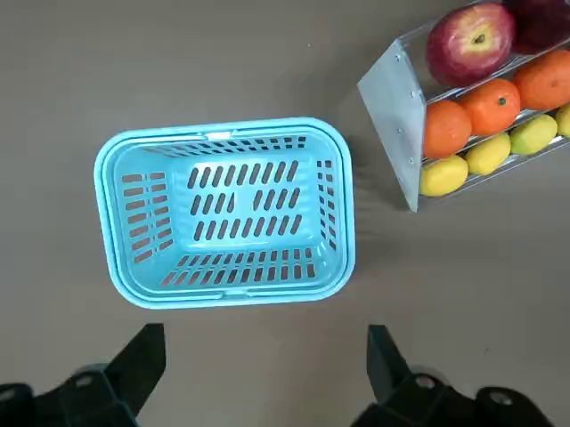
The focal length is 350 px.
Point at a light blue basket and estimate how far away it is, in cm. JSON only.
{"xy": [228, 213], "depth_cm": 61.5}
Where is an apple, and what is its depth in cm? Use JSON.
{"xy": [469, 44], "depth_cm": 32.5}
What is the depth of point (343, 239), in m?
0.44
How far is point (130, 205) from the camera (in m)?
0.48
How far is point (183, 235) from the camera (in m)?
0.62
